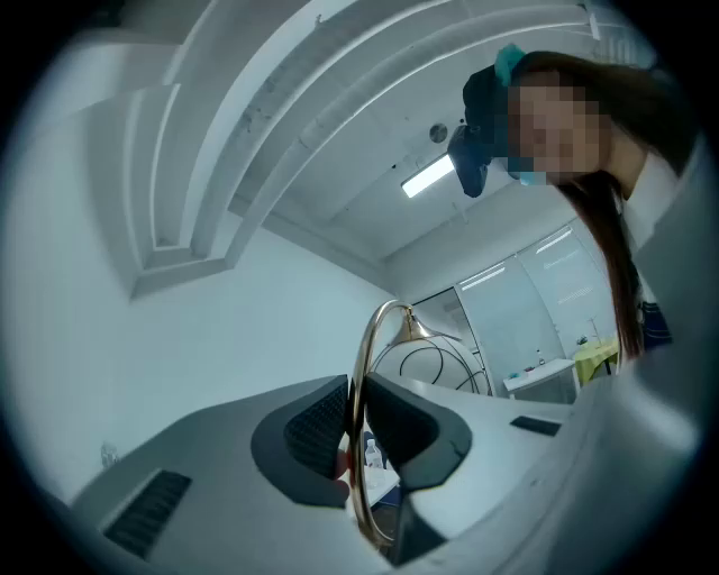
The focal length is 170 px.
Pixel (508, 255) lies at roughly 1.83 metres from the camera.
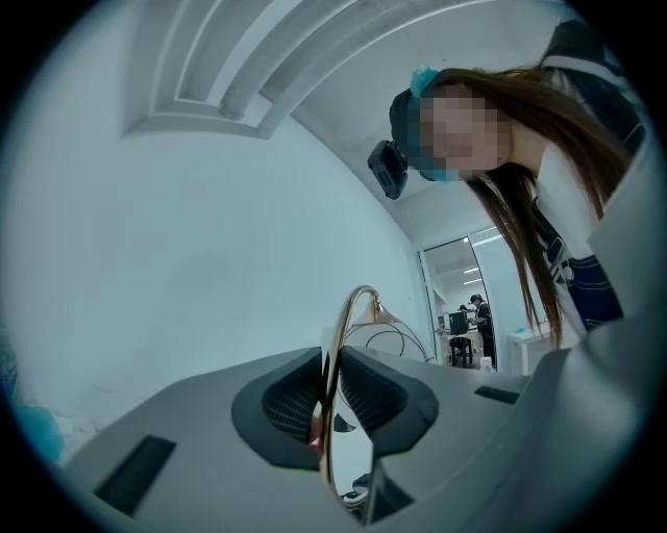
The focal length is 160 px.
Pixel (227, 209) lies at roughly 0.45 metres from the camera.
